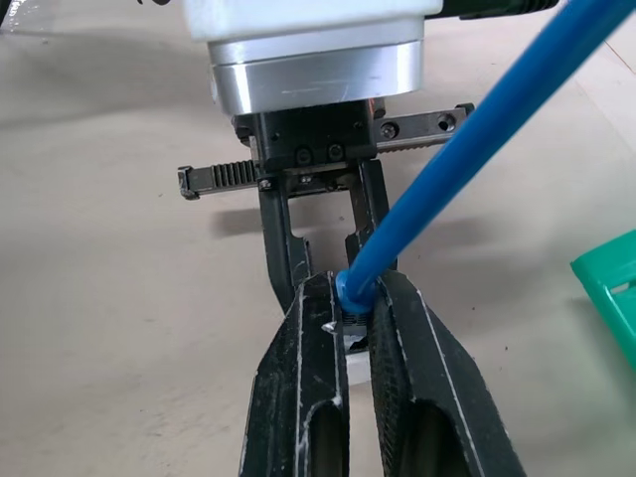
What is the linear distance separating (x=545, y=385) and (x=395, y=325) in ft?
0.339

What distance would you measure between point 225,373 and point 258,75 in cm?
10.3

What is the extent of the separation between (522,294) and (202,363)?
0.414ft

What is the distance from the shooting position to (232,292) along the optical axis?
15.4 centimetres

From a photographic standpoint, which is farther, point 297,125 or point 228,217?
point 228,217

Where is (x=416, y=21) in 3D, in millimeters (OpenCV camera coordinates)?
(21, -43, 76)

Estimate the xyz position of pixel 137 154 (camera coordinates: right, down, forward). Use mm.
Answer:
(-83, -40, 184)

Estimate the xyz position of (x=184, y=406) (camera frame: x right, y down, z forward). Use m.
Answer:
(-0.044, 0.057, 0.133)

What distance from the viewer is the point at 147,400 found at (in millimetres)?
134

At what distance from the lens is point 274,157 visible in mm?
121

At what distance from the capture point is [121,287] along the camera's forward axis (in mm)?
153

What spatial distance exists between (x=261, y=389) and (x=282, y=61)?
60 mm

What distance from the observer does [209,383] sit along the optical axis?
13.7 cm

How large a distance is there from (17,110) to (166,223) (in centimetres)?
10.8

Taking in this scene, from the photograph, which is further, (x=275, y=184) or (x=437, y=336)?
(x=275, y=184)

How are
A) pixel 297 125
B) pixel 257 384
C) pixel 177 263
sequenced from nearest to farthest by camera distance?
pixel 257 384 → pixel 297 125 → pixel 177 263

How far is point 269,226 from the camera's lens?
135mm

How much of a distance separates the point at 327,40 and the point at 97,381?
0.133 metres

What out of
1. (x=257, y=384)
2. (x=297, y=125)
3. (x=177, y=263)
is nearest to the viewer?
(x=257, y=384)

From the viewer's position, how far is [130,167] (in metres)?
0.181

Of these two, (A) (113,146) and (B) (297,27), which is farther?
(A) (113,146)

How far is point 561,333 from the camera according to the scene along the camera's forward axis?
14.8 centimetres

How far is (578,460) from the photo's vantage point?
0.414ft
